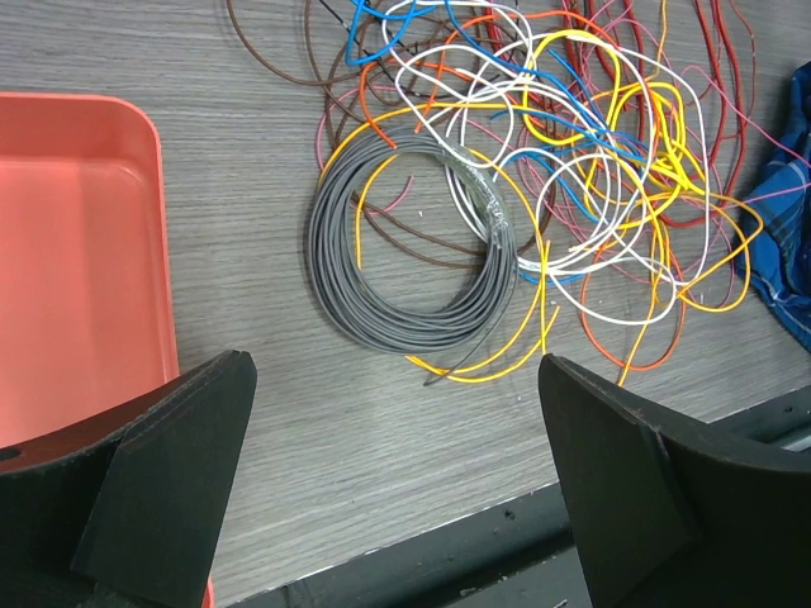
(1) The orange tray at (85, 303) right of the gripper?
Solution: no
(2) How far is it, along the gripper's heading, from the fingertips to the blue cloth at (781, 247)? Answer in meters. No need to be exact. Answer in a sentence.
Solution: The approach depth from the fingertips to the blue cloth at (781, 247) is about 0.21 m.
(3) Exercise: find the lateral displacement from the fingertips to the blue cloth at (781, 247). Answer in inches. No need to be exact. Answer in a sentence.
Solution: In the left-right direction, the blue cloth at (781, 247) is displaced from the claw by 12 in right.
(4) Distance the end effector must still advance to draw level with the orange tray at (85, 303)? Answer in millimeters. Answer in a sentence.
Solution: The remaining forward travel before the fingers are even with the orange tray at (85, 303) is 50 mm.
